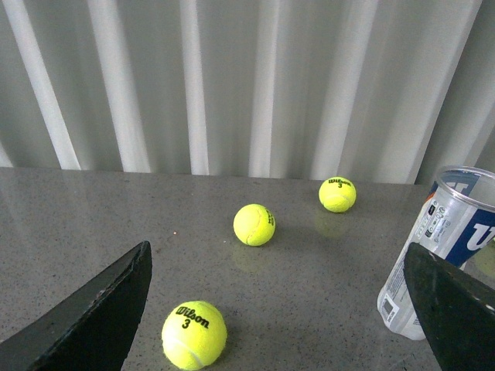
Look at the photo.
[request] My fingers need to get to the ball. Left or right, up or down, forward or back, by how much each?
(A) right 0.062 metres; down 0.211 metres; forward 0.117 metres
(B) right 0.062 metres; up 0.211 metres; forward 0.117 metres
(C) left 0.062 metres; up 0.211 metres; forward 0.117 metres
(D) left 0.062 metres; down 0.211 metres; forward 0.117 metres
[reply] (D)
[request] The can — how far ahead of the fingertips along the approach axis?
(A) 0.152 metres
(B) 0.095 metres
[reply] (A)
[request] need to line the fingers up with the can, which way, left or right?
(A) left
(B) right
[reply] (B)
